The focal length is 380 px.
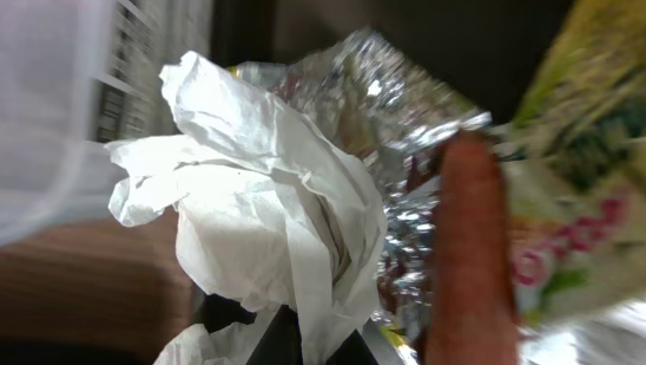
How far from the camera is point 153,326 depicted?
12.1cm

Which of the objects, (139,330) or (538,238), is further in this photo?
(139,330)

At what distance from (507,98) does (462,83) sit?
0.044ft

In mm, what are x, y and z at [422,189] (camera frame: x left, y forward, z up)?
(-28, 109, -2)

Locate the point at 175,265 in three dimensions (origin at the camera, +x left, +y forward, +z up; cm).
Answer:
(4.8, 12.1, -2.7)

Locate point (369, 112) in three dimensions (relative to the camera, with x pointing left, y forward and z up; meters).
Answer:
(-0.013, 0.111, 0.020)

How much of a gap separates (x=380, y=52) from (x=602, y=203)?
6.7 cm

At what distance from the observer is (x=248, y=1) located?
0.120 m

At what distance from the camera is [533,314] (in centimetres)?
8.6

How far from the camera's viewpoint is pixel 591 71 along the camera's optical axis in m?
0.080

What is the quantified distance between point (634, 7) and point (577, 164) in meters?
0.030

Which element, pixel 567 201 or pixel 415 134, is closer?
pixel 567 201

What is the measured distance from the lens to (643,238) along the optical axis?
0.229 ft

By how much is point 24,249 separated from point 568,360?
0.170 meters

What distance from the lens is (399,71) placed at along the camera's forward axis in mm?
111

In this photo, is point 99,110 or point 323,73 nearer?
point 99,110

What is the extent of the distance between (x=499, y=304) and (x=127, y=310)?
11.1cm

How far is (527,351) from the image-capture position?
0.104 m

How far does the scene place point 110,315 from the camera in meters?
0.122

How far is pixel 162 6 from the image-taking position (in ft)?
0.250

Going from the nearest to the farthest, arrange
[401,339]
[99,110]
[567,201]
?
1. [99,110]
2. [567,201]
3. [401,339]

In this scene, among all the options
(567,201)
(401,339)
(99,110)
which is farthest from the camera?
(401,339)
